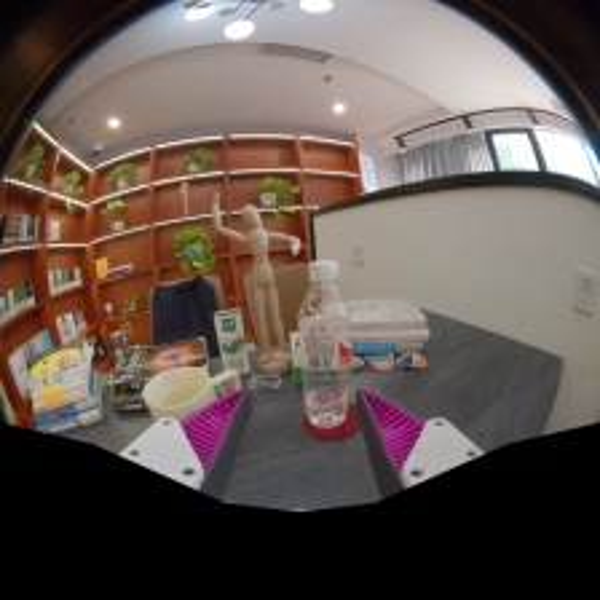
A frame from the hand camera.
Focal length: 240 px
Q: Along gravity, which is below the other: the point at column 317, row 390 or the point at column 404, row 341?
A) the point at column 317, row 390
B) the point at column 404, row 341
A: B) the point at column 404, row 341
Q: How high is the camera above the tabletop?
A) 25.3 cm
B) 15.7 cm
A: A) 25.3 cm
